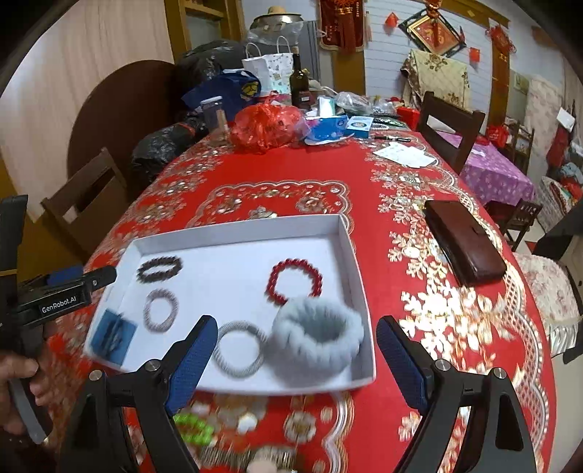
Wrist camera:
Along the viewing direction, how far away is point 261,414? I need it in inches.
Roughly 6.5in.
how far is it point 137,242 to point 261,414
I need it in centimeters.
Just about 32.3cm.
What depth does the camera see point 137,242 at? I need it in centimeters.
That's 31.3cm.
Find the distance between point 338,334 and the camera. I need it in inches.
6.8in or so.
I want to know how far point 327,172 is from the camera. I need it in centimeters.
Depth: 44.2cm.
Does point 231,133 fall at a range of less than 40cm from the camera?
No
